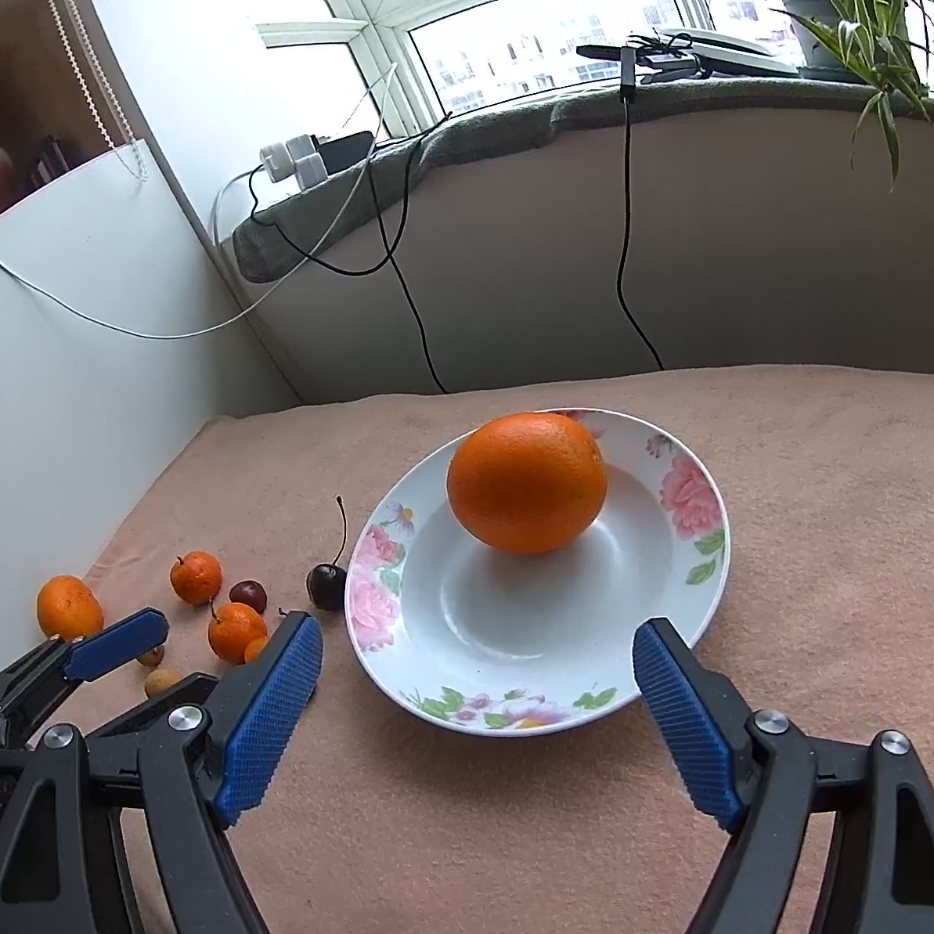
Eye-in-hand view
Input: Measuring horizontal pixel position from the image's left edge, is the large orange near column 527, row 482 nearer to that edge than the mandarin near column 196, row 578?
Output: no
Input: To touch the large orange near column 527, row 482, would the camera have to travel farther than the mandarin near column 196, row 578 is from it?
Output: no
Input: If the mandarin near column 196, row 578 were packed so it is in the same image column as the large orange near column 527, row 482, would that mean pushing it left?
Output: no
